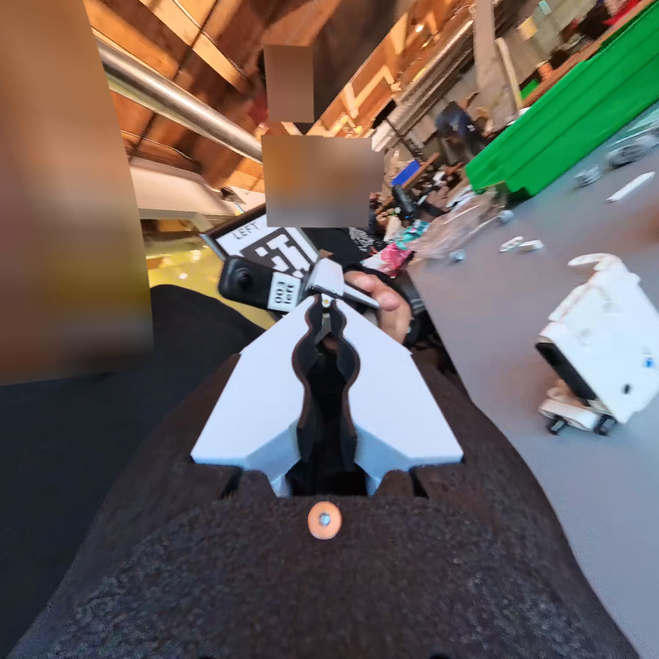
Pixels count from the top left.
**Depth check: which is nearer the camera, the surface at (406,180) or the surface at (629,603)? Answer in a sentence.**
Between the surface at (406,180) and the surface at (629,603), the one closer to the camera is the surface at (629,603).

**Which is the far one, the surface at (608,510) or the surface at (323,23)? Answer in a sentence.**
Comparing how far the surface at (608,510) and the surface at (323,23) are from the camera, the farther is the surface at (323,23).

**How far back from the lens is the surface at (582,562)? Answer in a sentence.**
The z-distance from the camera to the surface at (582,562) is 3.9 inches.

